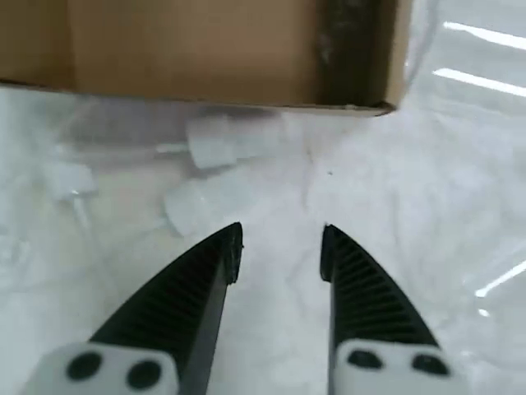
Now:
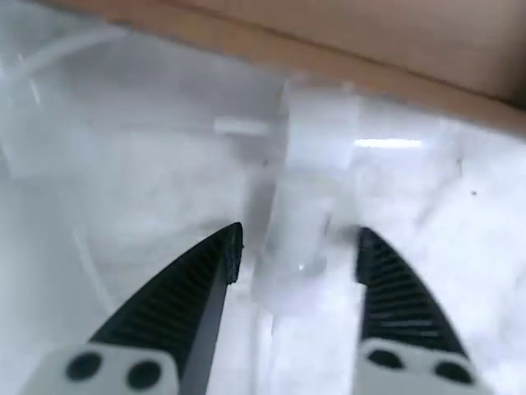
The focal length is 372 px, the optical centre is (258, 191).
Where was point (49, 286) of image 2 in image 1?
[77, 296]
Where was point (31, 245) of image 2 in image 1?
[65, 265]
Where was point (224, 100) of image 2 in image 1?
[168, 140]
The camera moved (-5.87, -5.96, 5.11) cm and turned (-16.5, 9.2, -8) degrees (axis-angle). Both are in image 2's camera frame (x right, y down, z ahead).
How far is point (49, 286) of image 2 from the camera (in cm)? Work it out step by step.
In image 1: (77, 296)
Lens distortion: small
With the camera's turn undone = (77, 296) rotated by (16.5, -9.2, 8) degrees = (-3, 159)
Shift in y = 159 - 286 = -127 px
Pixels from centre = 159 - 191 = -32 px
Depth = (focal length · move down - pixels from centre · move ahead) / shift = (372 · (-5.96) - (-32) · 5.11) / (-127) = (-2217.12 - (-163.52)) / (-127) = -2053.6 / (-127) = 16.2 cm
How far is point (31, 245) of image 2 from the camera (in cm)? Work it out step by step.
In image 1: (65, 265)
Lens distortion: small
With the camera's turn undone = (65, 265) rotated by (16.5, -9.2, 8) degrees = (-19, 124)
Shift in y = 124 - 245 = -121 px
Pixels from centre = 124 - 191 = -67 px
Depth = (focal length · move down - pixels from centre · move ahead) / shift = (372 · (-5.96) - (-67) · 5.11) / (-121) = (-2217.12 - (-342.37)) / (-121) = -1874.75 / (-121) = 15.5 cm
